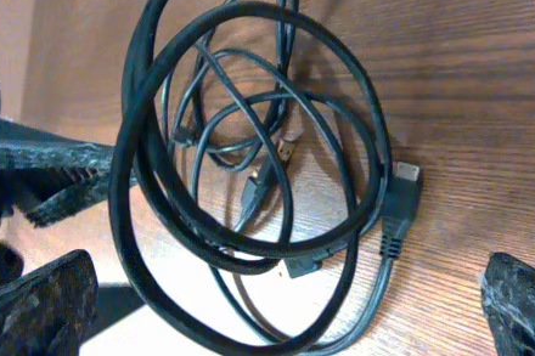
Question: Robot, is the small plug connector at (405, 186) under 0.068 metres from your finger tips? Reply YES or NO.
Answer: NO

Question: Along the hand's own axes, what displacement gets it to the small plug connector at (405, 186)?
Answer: 0.053 metres right, 0.026 metres down, 0.085 metres forward

